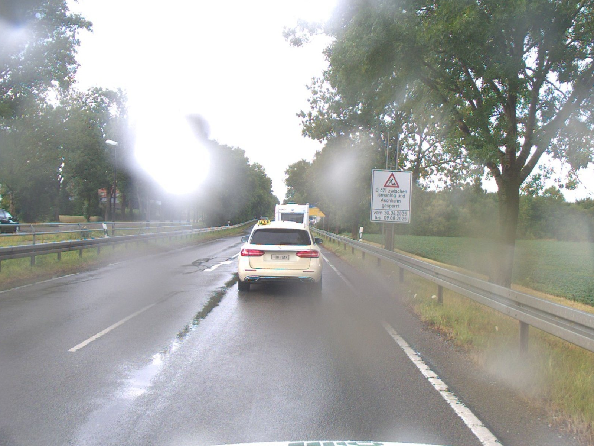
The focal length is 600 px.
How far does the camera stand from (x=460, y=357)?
22.4ft

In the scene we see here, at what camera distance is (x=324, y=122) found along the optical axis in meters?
35.1

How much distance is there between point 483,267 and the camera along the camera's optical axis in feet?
129

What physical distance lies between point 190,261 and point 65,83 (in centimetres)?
2820

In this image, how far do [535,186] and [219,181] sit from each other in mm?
56438

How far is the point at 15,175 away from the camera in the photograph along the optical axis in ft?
172

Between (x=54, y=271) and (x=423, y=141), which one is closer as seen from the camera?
(x=54, y=271)

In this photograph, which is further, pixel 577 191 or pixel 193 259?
pixel 193 259

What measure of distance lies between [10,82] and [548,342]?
154 feet

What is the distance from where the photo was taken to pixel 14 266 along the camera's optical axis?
58.8ft

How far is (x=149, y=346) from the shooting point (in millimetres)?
7226

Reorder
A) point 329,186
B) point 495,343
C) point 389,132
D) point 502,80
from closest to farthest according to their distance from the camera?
point 495,343
point 502,80
point 389,132
point 329,186

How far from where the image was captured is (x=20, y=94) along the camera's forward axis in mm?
44133

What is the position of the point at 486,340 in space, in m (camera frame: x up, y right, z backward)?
(-1.38, 2.34, -7.35)

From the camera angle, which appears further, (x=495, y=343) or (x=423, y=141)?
(x=423, y=141)

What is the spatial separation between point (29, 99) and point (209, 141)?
3247cm

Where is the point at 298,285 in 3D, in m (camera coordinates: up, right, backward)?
(-1.21, 0.04, -12.13)

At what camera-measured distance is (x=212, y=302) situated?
1161cm

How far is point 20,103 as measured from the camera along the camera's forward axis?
4501 centimetres

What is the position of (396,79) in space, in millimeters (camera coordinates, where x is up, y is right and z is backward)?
(2991, 2172, -13053)

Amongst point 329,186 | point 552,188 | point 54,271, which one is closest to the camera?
point 54,271

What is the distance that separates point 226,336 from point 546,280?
26.0 metres

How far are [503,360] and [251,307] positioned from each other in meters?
5.04
